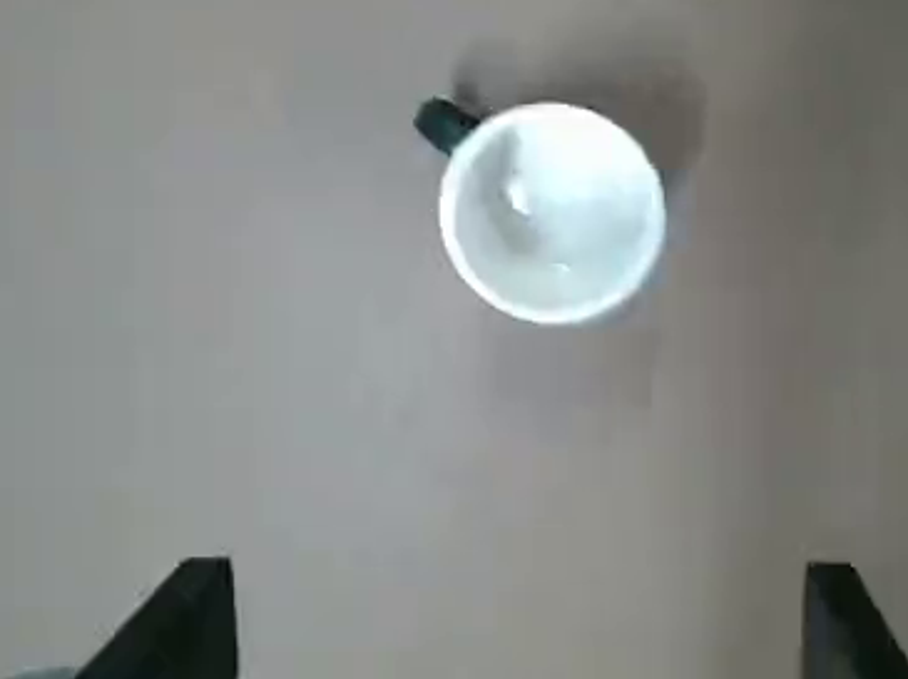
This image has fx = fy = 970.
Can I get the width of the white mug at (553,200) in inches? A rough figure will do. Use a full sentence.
The real-world width of the white mug at (553,200) is close to 4 inches.
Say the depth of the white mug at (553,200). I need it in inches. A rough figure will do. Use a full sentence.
The camera is separated from the white mug at (553,200) by 20 inches.
